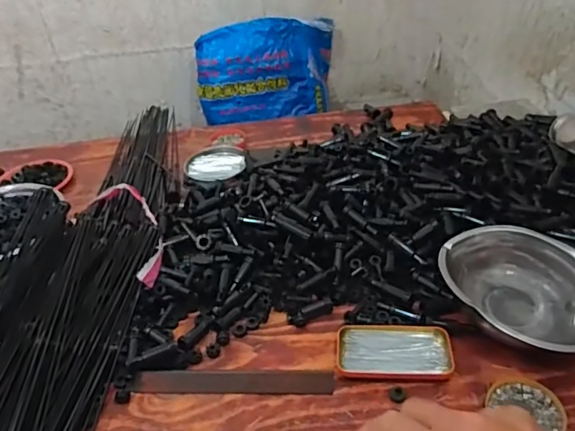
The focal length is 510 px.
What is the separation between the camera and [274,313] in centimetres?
74.4

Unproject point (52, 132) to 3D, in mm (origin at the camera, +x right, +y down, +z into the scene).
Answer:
(-973, -343, 2095)

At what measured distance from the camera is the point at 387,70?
6.926 ft

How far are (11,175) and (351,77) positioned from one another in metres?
1.409

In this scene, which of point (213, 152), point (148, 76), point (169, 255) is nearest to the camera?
point (169, 255)

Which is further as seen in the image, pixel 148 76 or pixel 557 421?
pixel 148 76

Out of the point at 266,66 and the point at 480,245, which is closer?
the point at 480,245

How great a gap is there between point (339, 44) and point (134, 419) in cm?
172.2

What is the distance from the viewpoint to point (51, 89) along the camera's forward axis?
1994 mm

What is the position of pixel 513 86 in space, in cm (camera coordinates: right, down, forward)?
(59.1, -33.7, 131.7)

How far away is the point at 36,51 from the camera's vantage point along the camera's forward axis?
190.6 cm

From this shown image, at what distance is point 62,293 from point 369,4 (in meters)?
1.655

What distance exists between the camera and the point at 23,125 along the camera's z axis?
81.80 inches

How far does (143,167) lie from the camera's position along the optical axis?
3.576ft

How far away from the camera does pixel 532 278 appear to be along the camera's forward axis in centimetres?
73.4

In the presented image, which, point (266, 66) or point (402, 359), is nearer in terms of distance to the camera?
point (402, 359)

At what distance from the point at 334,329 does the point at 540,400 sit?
263mm

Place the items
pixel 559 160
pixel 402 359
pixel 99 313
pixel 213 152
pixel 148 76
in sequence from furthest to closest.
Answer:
pixel 148 76
pixel 213 152
pixel 559 160
pixel 99 313
pixel 402 359

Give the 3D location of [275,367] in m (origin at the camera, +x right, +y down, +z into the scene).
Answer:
(-0.016, 0.200, 0.663)

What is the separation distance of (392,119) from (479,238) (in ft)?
1.760

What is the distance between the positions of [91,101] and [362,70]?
3.632 ft

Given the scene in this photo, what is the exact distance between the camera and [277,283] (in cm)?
76.3

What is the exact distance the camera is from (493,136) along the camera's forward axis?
1.062m
